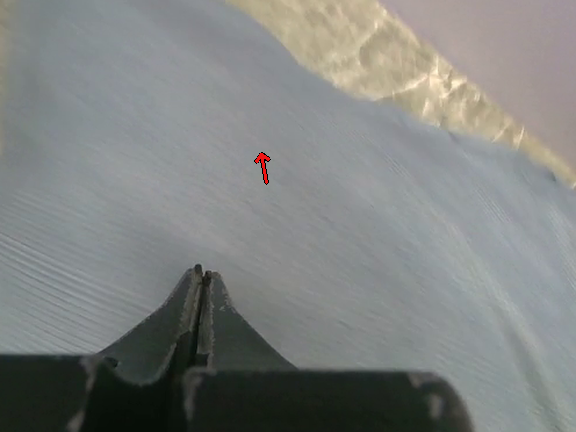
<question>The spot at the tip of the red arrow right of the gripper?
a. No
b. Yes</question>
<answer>b</answer>
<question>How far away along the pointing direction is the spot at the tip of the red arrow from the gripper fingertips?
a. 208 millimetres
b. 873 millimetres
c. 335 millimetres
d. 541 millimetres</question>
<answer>a</answer>
